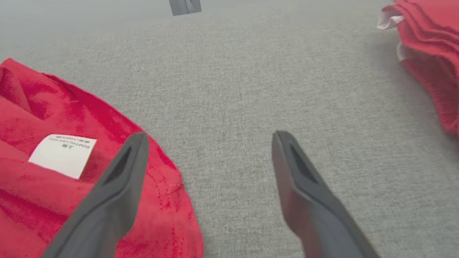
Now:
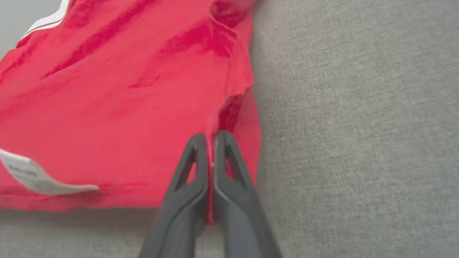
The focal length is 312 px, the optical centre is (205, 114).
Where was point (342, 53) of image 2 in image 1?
[276, 238]
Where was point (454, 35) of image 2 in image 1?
[392, 249]
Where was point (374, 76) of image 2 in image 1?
out of view
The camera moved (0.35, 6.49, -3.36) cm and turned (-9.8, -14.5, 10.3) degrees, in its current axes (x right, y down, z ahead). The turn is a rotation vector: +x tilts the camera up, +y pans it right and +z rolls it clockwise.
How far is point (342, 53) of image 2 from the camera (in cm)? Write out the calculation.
Match in image 1: (276, 238)
Lens distortion: small
Corrected for the turn = (276, 238) rotated by (9.8, 14.5, -10.3) degrees = (378, 167)
Parallax in y = 167 − 53 = 114 px
Pixels from centre = 167 − 114 = 53 px
Depth = (focal length × move down − pixels from centre × move ahead) ÷ parallax = (312 × 6.49 − 53 × (-3.36)) ÷ 114 = (2024.88 − (-178.08)) ÷ 114 = 2202.96 ÷ 114 = 19.3 cm
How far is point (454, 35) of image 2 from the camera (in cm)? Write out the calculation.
Match in image 1: (392, 249)
Lens distortion: too large to triangulate
Depth by eye ≈ 16.5 cm
